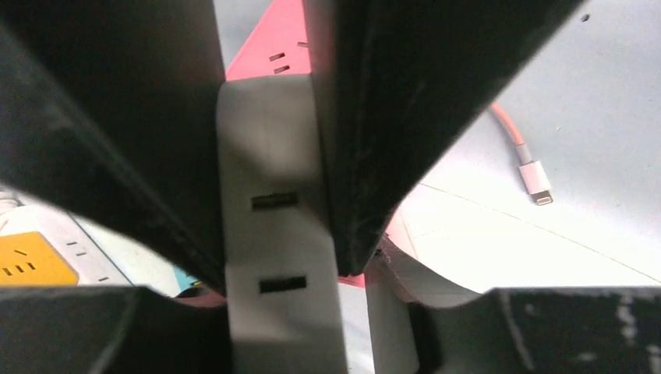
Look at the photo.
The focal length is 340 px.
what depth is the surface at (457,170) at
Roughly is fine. 172 millimetres
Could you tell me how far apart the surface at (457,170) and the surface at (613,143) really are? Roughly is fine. 66 millimetres
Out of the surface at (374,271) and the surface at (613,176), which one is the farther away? the surface at (613,176)
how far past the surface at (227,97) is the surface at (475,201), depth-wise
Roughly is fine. 106 millimetres
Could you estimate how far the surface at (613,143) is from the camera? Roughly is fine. 148 millimetres
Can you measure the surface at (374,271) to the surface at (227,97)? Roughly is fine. 72 millimetres
